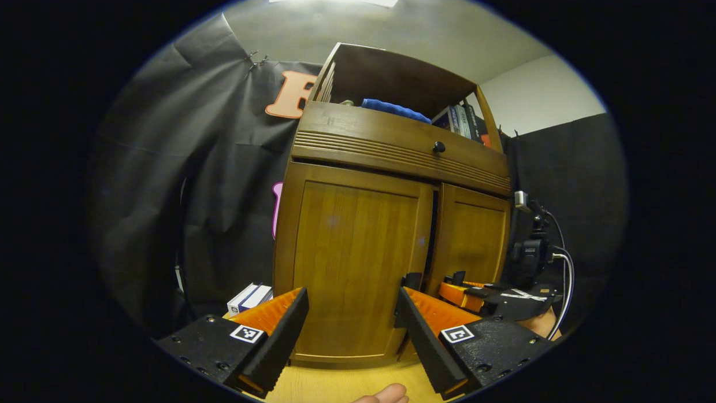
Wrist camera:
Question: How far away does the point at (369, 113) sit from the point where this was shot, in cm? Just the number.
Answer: 33

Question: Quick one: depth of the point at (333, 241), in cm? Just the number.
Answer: 28

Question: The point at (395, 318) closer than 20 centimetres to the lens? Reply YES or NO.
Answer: NO

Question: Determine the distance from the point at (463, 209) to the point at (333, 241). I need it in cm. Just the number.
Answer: 27

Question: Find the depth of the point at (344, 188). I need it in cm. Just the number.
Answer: 29

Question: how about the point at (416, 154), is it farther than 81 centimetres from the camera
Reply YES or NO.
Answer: NO

